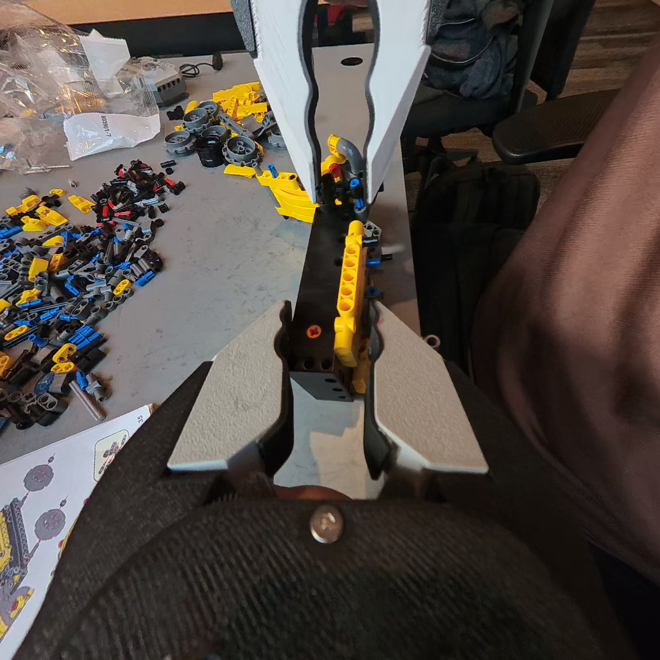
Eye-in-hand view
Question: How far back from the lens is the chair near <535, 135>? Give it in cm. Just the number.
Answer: 30.4

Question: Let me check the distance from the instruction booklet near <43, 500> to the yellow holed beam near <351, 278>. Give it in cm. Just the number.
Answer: 20.8

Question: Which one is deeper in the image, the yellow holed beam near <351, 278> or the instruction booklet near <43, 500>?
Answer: instruction booklet

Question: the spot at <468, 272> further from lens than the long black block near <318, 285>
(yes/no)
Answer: Yes

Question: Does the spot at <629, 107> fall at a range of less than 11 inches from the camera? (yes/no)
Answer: Yes

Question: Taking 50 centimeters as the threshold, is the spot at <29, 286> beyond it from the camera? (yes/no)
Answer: No

